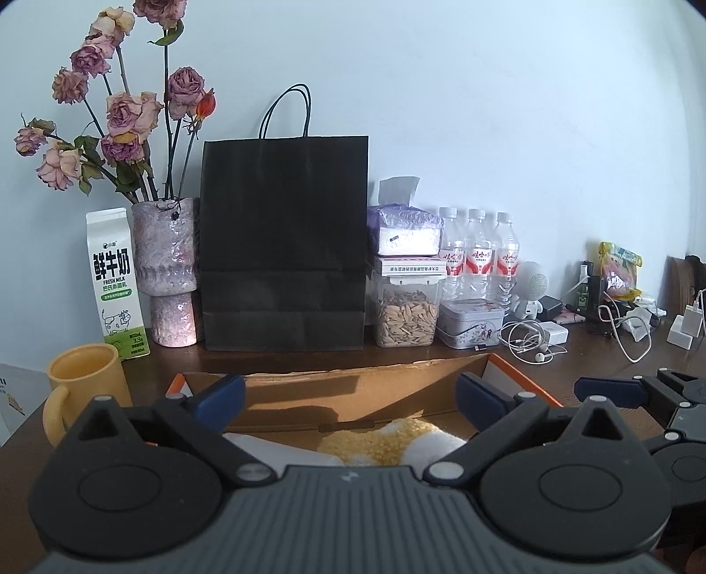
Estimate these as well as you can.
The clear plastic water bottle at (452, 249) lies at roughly 58 cm from the camera.
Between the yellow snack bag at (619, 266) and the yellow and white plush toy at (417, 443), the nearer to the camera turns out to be the yellow and white plush toy.
